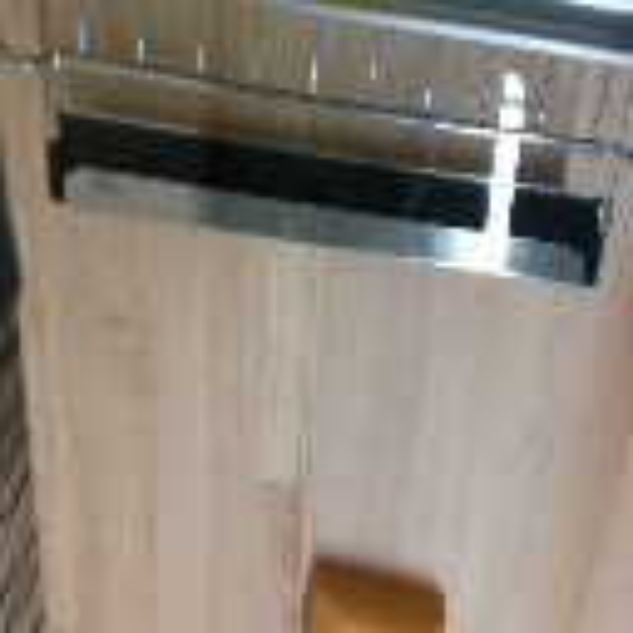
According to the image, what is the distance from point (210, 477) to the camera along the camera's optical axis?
430 mm

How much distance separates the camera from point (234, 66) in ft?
1.11

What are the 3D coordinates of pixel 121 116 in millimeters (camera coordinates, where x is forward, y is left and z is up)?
(350, 112, 85)

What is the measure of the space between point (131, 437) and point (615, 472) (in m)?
0.33

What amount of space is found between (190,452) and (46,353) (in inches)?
4.20

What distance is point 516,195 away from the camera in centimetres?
33.8

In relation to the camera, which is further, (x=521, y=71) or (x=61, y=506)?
(x=61, y=506)

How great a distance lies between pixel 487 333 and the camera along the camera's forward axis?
377 mm

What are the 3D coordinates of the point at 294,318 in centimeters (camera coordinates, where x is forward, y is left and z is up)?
(38.6, 1.5, -0.2)

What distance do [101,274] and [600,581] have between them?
37.0 cm

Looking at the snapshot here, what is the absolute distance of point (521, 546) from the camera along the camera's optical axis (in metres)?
0.42

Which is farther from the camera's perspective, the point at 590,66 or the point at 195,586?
the point at 195,586

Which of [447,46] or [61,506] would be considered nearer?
[447,46]

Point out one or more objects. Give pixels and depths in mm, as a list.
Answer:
- wooden table [225, 422]: 415 mm
- flat orange block [373, 600]: 431 mm

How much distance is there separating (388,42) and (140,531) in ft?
1.02

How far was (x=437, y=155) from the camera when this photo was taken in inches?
13.49

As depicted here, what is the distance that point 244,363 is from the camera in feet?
1.31

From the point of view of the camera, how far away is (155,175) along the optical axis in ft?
1.15
